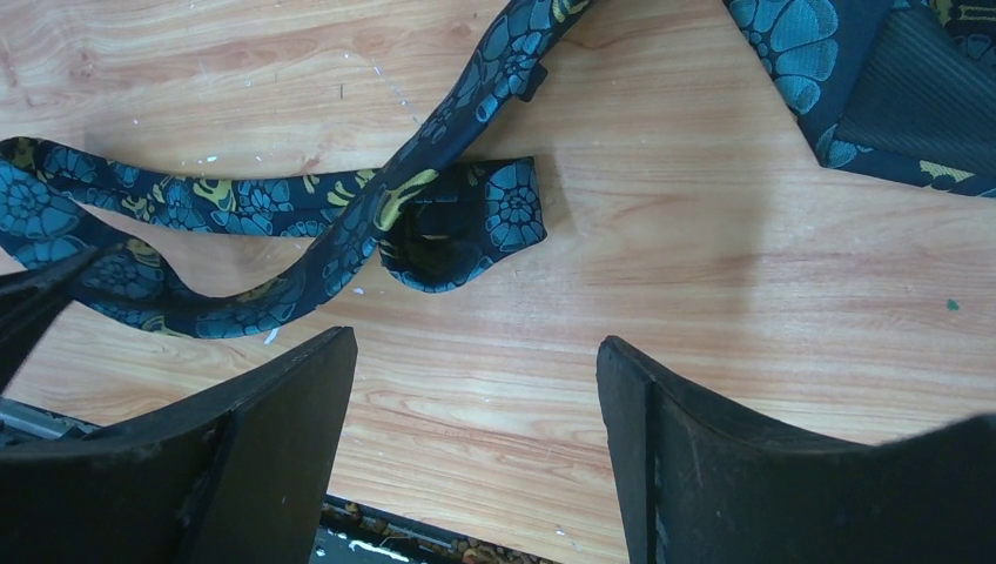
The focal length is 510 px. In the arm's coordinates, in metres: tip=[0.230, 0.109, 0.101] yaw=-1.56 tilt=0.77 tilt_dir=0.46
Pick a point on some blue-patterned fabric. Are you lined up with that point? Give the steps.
Blue-patterned fabric: pixel (448, 214)
Going straight down, the gripper lands at: (558, 282)
Offset right in the image ~ -0.048 m
Offset up in the image ~ 0.031 m
Image right, in the arm's axes = (cos(yaw), sin(yaw)) = (cos(-1.56), sin(-1.56)) = (0.011, -1.000)
Image up, in the arm's axes = (-sin(yaw), cos(yaw)) = (1.000, 0.011)
Move = offset right * image right + offset up * image up = -0.048 * (0.011, -1.000) + 0.031 * (1.000, 0.011) = (0.030, 0.048) m
New position = tip + move = (0.230, 0.109) + (0.030, 0.048) = (0.260, 0.157) m
Distance to move = sqrt(0.030**2 + 0.048**2) = 0.057 m
Lined up (within 0.02 m)? 0.057 >= 0.02, so no
